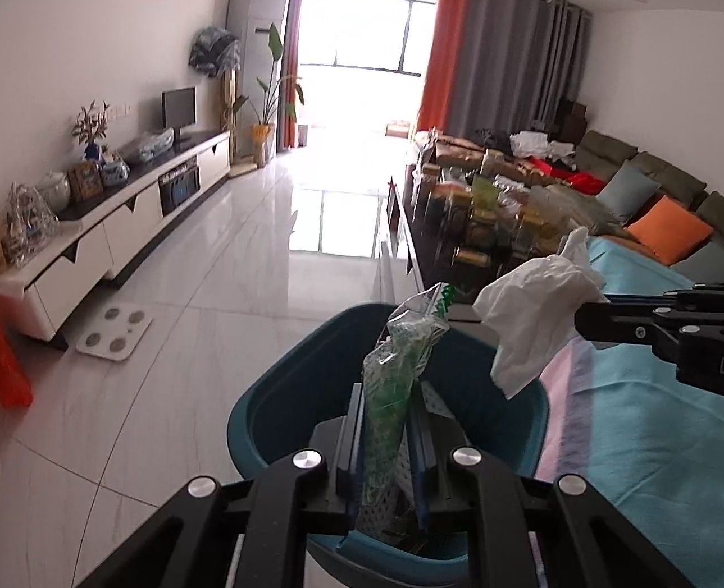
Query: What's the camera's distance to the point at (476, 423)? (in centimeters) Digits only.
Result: 29.9
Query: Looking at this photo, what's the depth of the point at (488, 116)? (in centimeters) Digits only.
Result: 308.6
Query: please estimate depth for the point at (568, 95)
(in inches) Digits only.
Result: 110.1
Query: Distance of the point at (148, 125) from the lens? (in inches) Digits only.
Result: 69.5
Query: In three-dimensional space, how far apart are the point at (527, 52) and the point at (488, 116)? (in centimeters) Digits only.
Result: 88.1
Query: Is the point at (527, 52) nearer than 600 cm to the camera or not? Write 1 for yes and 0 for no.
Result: 1
